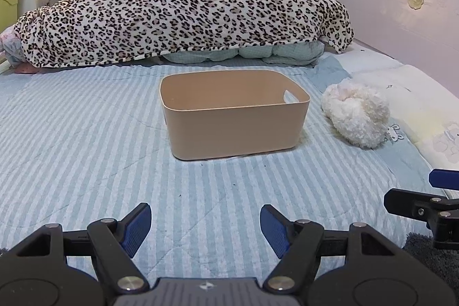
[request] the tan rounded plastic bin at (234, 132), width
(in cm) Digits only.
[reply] 27.6
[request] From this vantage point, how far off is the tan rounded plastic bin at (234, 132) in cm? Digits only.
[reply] 46.8
